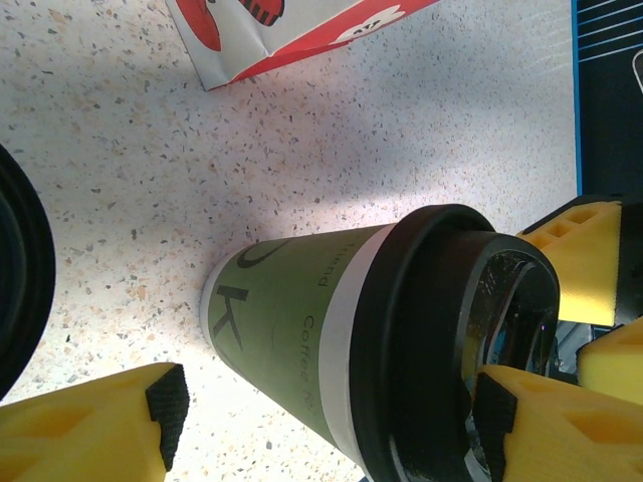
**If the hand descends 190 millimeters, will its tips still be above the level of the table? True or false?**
false

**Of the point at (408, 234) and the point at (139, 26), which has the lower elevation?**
The one that's lower is the point at (139, 26).

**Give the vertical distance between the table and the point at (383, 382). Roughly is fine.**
The point at (383, 382) is 116 millimeters above the table.

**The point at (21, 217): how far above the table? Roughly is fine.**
The point at (21, 217) is 58 millimeters above the table.

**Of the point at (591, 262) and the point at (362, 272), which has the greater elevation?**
Of the point at (591, 262) and the point at (362, 272), the point at (591, 262) is higher.

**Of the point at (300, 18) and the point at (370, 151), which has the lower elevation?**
The one that's lower is the point at (370, 151).

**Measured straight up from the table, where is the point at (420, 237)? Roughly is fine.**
Relative to the table, the height of the point at (420, 237) is 114 millimeters.

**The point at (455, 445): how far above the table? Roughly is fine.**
The point at (455, 445) is 130 millimeters above the table.

